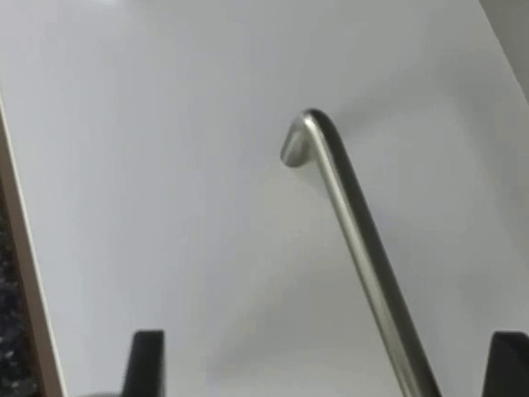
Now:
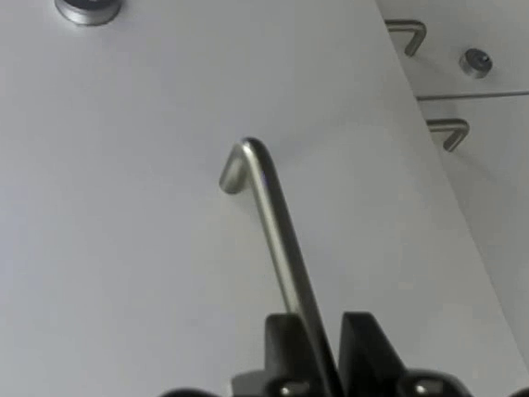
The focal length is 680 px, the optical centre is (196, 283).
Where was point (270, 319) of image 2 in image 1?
moved
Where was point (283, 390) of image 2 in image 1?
on the gripper
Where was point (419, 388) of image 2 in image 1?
on the gripper
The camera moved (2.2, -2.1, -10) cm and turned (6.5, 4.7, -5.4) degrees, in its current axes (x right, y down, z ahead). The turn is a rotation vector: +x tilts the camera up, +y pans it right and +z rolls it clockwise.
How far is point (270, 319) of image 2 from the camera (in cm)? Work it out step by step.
Match in image 1: it moved, so can't triangulate
Depth ≈ 16.3 cm
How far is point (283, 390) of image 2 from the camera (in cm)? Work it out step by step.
Match in image 1: it moves with the camera, so can't triangulate
Depth ≈ 12.8 cm
